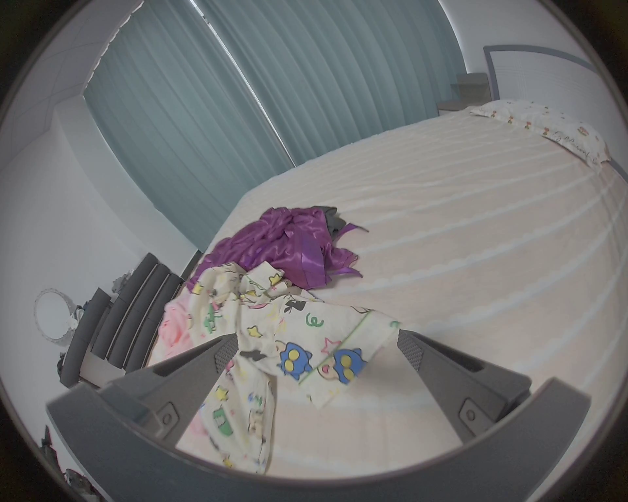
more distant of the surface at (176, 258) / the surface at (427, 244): surface at (176, 258)
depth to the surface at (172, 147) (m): 1.124
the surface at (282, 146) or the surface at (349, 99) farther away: surface at (282, 146)
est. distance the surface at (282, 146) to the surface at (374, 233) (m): 1.222
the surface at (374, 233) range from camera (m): 0.315
